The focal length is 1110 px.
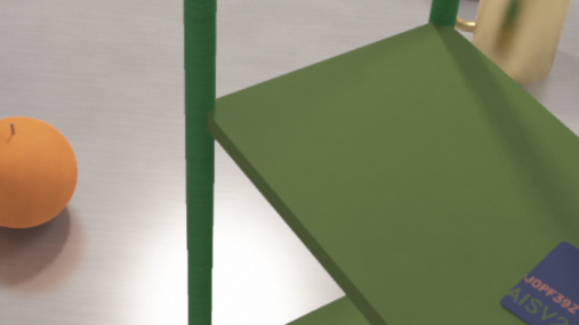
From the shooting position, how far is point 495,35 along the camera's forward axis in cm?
95.7

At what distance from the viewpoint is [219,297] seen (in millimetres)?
788

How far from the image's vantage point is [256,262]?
813 millimetres

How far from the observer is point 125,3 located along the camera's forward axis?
1.030 meters

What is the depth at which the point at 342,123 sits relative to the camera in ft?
1.873

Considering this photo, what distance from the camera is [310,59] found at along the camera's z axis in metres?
0.988

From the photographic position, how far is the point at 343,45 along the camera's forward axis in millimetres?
1006

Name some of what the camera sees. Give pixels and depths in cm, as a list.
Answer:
- mug [520,13]: 93.0 cm

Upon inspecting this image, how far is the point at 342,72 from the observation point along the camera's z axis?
60.1 centimetres
